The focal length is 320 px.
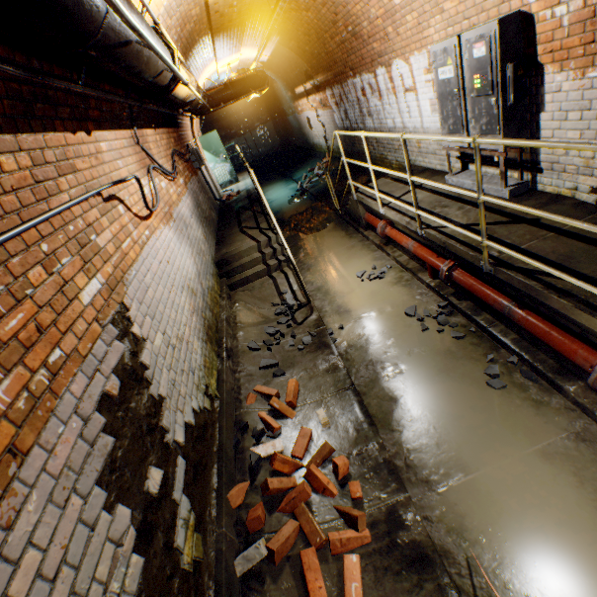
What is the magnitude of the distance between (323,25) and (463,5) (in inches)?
155

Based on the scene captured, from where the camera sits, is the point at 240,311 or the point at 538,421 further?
the point at 240,311

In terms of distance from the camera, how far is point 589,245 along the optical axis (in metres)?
2.92

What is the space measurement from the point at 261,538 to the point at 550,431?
8.32ft

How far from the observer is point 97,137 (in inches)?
114

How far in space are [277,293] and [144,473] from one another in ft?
13.3

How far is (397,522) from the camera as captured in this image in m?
2.52

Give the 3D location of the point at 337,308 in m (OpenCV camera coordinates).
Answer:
(0.65, 0.17, 5.25)

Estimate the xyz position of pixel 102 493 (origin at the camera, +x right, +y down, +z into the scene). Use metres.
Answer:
(-0.97, 0.96, 1.57)

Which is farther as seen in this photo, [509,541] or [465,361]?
[465,361]

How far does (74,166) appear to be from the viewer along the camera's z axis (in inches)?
94.5

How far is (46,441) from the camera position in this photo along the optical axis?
1414 millimetres

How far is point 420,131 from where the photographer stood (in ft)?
19.1

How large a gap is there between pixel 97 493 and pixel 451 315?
4076 millimetres

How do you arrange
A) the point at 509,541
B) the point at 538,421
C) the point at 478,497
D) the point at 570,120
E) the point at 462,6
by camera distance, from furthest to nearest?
the point at 462,6, the point at 570,120, the point at 538,421, the point at 478,497, the point at 509,541

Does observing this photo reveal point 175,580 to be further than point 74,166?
No

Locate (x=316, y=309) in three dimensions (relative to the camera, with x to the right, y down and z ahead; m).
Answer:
(0.30, 0.18, 5.23)

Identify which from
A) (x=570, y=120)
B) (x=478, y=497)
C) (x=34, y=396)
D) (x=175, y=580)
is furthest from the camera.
(x=570, y=120)

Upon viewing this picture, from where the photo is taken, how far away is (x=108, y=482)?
1650 mm

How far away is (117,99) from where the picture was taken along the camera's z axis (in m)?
2.38

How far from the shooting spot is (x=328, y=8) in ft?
19.1

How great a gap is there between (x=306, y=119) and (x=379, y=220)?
900 centimetres

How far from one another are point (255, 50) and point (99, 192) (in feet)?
34.5
